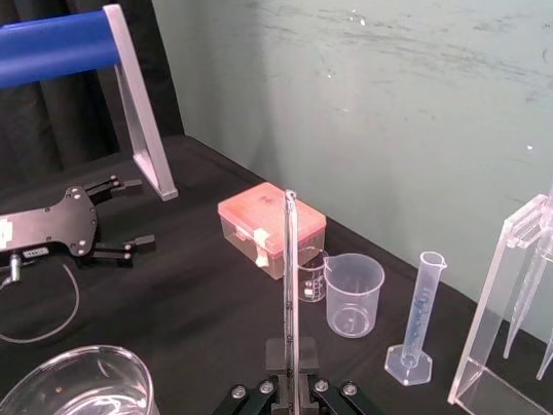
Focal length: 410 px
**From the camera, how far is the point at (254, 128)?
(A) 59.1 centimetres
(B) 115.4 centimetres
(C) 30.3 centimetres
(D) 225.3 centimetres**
(B)

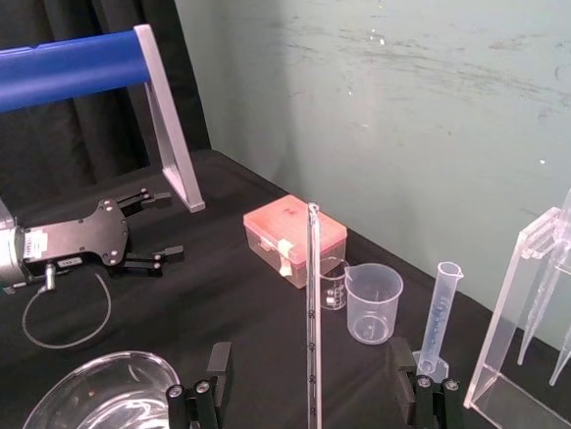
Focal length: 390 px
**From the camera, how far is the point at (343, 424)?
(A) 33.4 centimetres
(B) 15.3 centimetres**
(A)

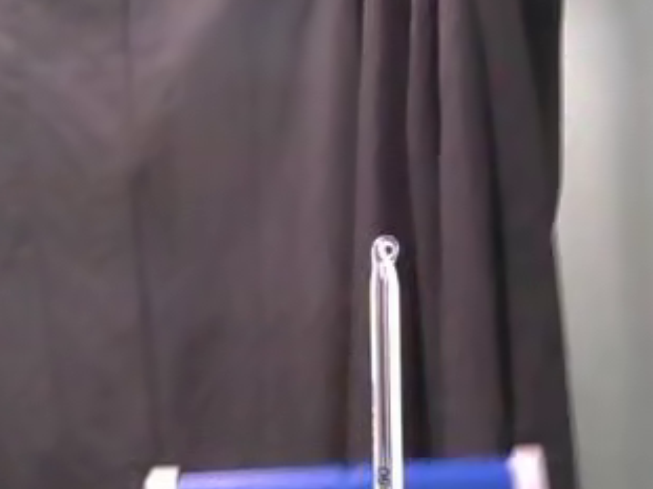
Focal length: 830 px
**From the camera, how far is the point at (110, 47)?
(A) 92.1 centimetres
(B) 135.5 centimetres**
(B)

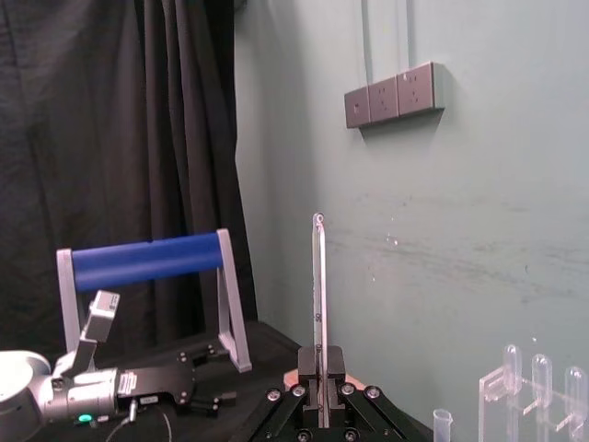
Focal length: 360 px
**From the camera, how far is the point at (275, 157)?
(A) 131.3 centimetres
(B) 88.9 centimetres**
(A)

